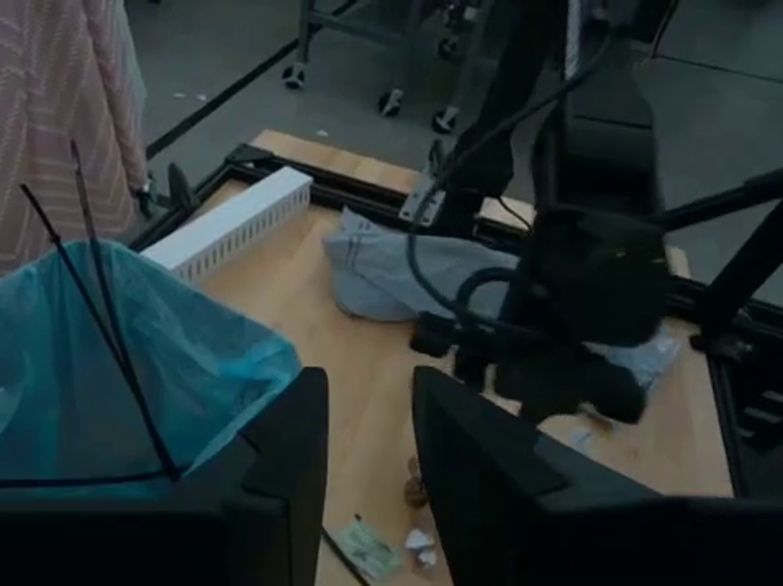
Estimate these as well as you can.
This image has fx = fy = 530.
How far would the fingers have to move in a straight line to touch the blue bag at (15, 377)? 30.3 centimeters
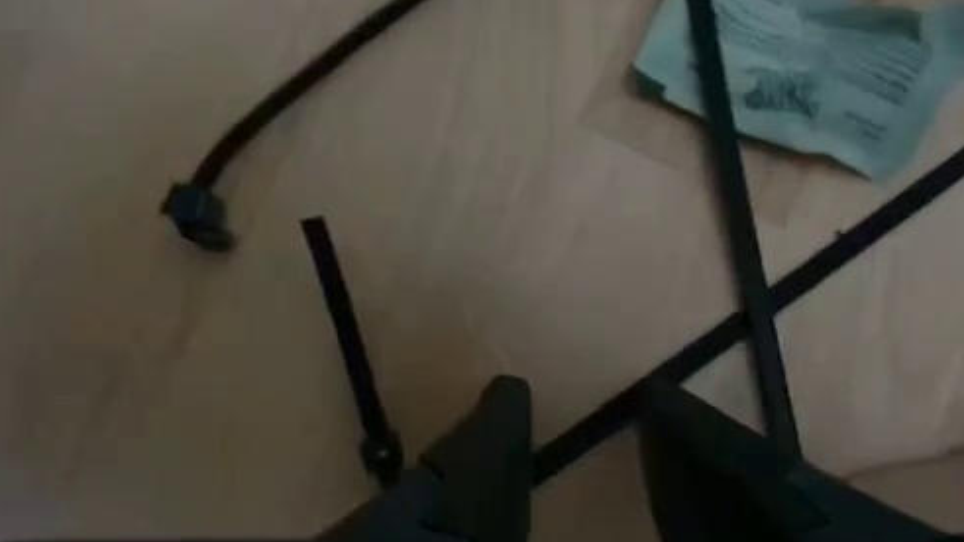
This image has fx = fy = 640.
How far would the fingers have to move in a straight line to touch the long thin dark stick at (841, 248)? 5.2 centimeters
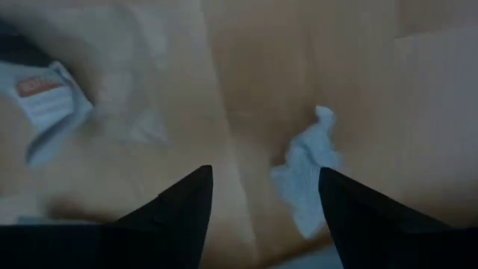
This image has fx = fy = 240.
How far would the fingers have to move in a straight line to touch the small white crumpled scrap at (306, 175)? 3.0 centimeters
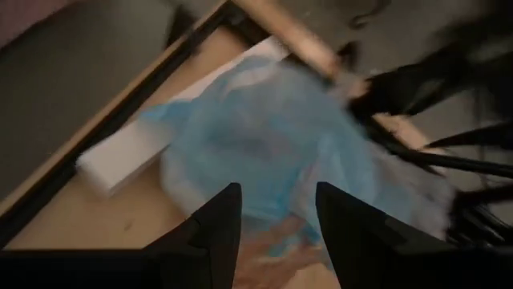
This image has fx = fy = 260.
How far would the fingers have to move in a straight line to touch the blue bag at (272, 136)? 22.4 centimeters
